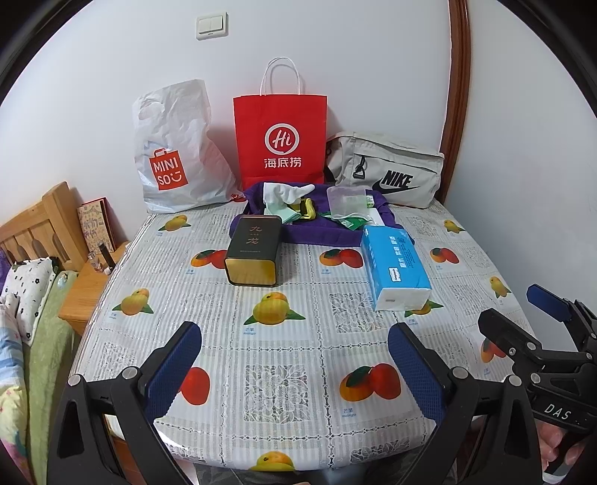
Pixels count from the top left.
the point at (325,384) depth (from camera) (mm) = 254
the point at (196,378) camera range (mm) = 251
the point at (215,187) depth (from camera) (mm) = 531
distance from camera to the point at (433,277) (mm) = 395
